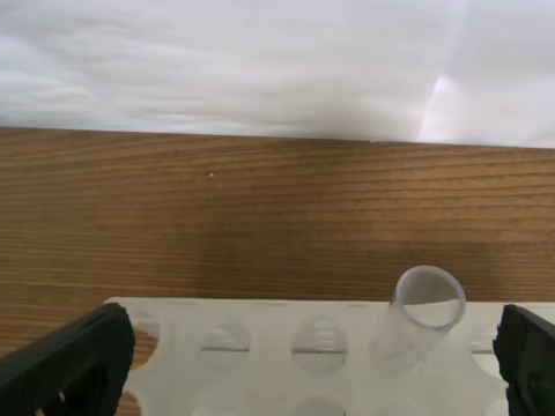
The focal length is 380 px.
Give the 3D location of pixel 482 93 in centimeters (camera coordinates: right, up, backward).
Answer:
(13.0, 7.3, -22.7)

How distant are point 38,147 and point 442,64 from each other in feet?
0.998

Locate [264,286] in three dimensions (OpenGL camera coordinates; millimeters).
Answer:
(-8, -48, -232)

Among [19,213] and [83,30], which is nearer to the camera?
[83,30]

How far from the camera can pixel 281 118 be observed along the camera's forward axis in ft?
0.903

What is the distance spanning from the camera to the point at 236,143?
0.964 ft

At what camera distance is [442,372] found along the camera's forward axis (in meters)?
0.116

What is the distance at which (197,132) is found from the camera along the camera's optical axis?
303 mm

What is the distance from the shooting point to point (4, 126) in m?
0.333

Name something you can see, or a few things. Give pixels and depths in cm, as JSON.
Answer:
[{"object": "white test tube rack", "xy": [326, 358], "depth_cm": 12.2}]

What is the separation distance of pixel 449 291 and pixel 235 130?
0.696 feet

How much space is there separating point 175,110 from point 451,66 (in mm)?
192

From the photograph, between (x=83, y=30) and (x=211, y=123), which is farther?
(x=211, y=123)

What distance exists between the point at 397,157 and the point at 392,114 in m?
0.032

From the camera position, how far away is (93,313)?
0.095m

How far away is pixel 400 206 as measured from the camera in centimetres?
24.8

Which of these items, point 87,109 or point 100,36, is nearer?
point 100,36

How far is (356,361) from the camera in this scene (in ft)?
0.396
